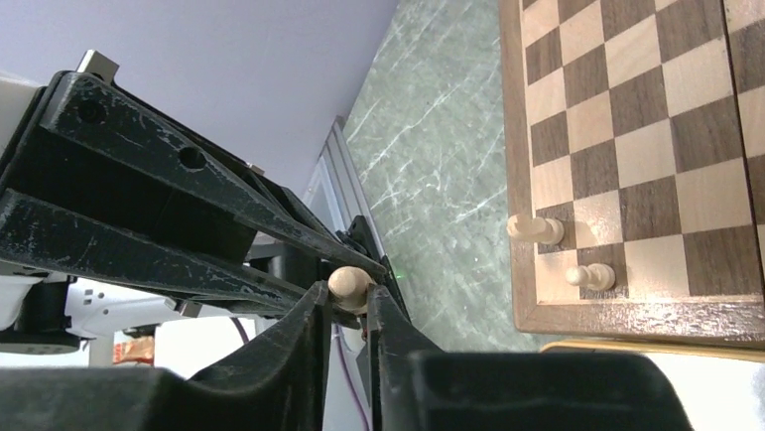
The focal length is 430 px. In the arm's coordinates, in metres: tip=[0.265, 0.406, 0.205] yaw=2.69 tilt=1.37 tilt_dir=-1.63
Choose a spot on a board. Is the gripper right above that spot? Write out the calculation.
Board: at (628, 163)
Spot straight below the gripper: (638, 311)
Error right in the picture ≈ 0.009 m, ignoring height (the point only appears left of the landing spot because of the viewpoint)
Error up in the picture ≈ 0.081 m
Picture right, in the arm's axes = (cos(yaw), sin(yaw)) = (cos(2.69), sin(2.69)) = (-0.900, 0.436)
Picture up, in the arm's axes = (-sin(yaw), cos(yaw)) = (-0.436, -0.900)
Move = error right × picture right + error up × picture up = 0.009 × (-0.900, 0.436) + 0.081 × (-0.436, -0.900) = (-0.043, -0.069) m
Goal = tip + move = (0.265, 0.406) + (-0.043, -0.069) = (0.222, 0.337) m
Distance to move = √((-0.043)² + (-0.069)²) = 0.081 m
Lined up (within 0.02 m)? 0.081 ≥ 0.02, so no
